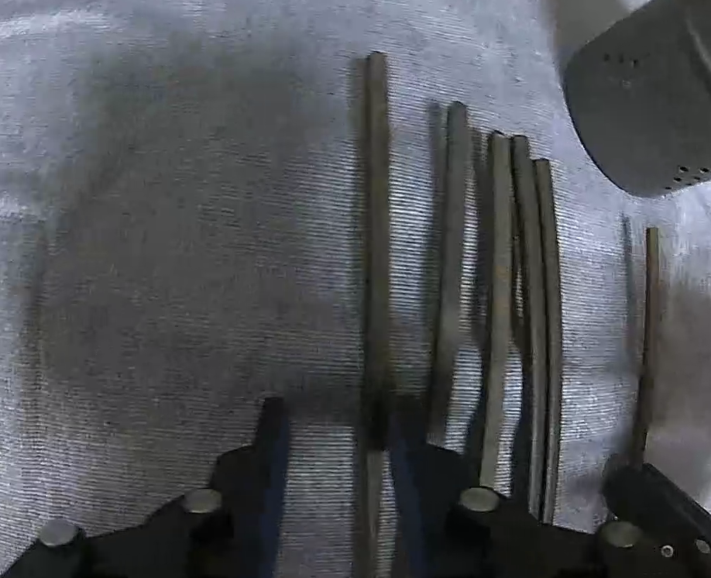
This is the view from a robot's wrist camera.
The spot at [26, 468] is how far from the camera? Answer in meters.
0.092 meters.
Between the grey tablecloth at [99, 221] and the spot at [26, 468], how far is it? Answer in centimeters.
6.5 centimeters.
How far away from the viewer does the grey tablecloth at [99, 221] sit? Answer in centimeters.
10.2 centimeters.
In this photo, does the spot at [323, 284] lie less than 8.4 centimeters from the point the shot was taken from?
No.
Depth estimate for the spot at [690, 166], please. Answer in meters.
0.123 meters.
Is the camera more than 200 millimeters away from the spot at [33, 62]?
No.
